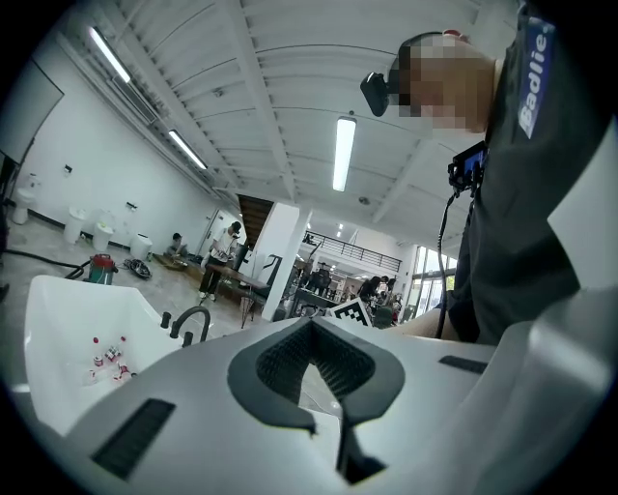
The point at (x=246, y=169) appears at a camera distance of 2.73m.
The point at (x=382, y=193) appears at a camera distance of 2.44m.
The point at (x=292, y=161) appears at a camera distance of 2.48m.
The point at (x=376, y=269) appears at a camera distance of 4.77m.
